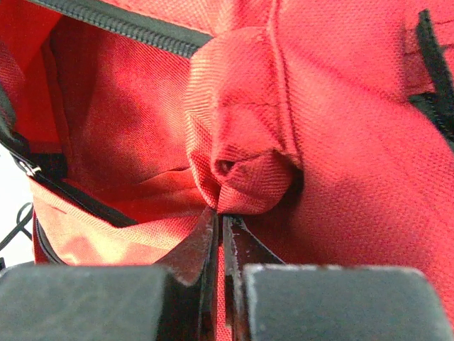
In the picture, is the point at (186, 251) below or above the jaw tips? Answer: Below
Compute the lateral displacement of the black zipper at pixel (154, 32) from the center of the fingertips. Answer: Left by 2.4 centimeters
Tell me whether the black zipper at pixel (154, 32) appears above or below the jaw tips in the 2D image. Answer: Above
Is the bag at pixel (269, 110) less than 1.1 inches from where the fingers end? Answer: No
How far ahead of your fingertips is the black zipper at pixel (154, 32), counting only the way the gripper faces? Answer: 2.9 centimeters
